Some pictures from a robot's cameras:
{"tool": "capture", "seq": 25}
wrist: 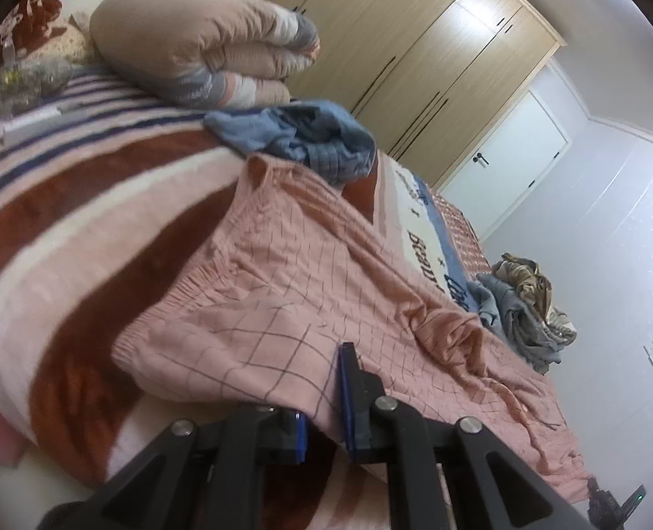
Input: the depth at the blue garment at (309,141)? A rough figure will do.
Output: 457mm
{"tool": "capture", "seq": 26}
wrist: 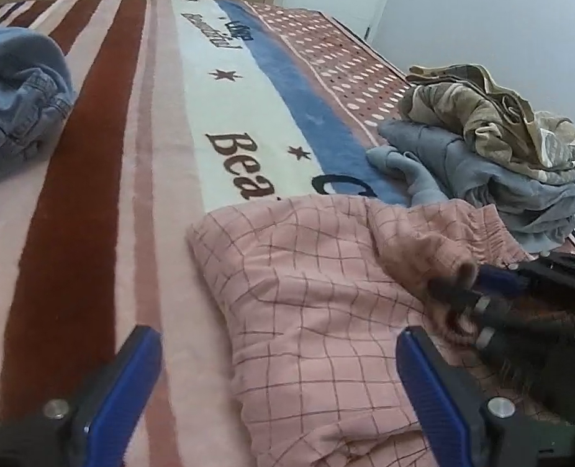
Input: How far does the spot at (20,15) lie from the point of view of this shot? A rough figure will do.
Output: 666mm
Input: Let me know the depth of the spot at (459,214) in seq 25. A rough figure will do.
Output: 1248mm
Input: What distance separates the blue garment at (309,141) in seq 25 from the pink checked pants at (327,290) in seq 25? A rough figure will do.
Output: 315mm
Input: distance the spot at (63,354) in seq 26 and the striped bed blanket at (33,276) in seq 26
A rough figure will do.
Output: 67mm
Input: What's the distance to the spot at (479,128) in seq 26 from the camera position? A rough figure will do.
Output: 310mm
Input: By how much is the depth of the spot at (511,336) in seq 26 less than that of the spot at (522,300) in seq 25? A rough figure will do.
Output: 262mm
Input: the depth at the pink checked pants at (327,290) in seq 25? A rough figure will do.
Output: 259mm
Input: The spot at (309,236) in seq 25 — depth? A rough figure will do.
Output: 308mm
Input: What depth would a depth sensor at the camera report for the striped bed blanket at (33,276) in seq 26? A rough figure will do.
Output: 219mm
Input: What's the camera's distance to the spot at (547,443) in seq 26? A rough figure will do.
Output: 60mm
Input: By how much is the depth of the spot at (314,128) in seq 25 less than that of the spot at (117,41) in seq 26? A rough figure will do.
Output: 137mm
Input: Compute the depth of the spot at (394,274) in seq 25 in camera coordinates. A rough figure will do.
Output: 320mm
